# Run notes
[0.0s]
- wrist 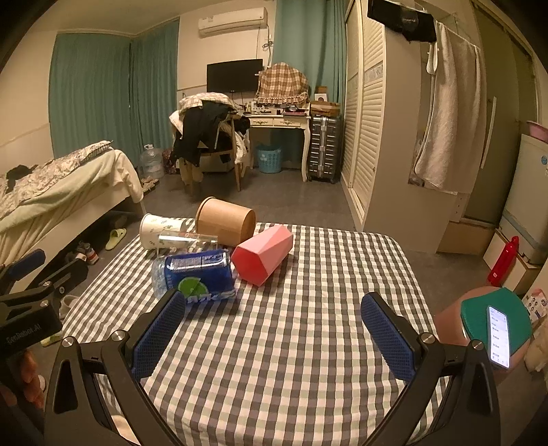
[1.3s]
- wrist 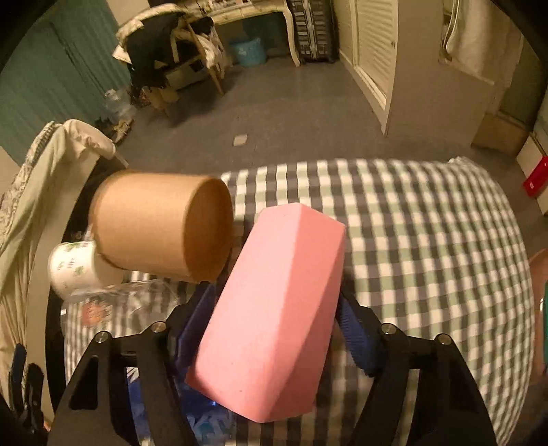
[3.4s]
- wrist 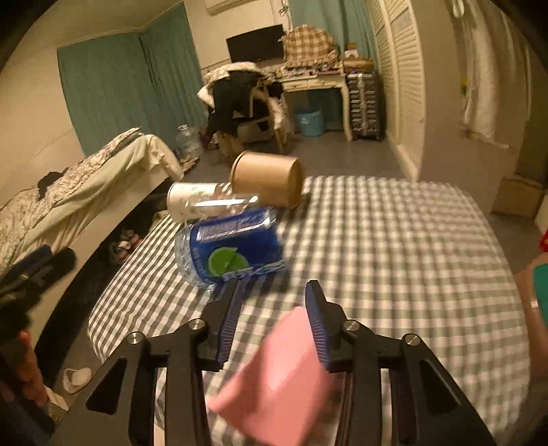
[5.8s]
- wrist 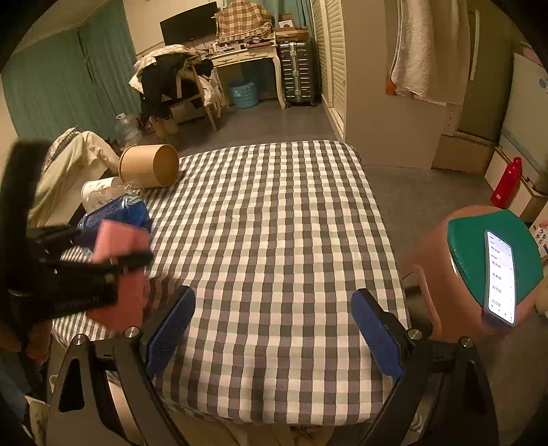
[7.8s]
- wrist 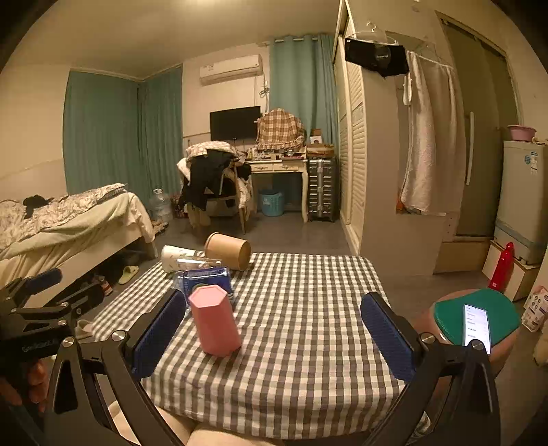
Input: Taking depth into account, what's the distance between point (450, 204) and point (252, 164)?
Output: Around 198.5 cm
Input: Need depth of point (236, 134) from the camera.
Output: Around 258.9 cm
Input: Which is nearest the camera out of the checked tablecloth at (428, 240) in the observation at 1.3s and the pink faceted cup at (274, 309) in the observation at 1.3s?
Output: The pink faceted cup
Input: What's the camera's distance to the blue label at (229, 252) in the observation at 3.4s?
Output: Around 19.9 cm
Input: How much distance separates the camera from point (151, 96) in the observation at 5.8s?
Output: Around 110.0 cm
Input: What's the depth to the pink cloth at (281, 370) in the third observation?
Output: Around 10.2 cm
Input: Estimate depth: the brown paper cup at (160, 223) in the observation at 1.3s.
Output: Around 10.2 cm
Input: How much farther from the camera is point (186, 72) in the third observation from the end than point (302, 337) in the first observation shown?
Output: 206.0 cm
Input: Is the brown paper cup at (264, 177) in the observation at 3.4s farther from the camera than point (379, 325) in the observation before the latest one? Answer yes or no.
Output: Yes
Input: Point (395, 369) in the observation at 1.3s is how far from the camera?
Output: Around 5.1 cm
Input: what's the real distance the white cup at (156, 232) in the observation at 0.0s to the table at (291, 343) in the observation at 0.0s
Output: Around 29.7 cm
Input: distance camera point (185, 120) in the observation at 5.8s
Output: Around 199.6 cm
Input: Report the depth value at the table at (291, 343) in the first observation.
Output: Around 22.7 cm
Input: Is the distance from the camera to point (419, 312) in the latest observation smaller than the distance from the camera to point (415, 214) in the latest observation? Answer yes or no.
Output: Yes
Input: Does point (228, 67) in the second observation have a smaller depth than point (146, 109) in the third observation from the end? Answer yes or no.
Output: Yes
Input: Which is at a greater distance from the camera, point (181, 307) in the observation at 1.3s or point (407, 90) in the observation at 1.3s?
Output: Point (407, 90) in the observation at 1.3s
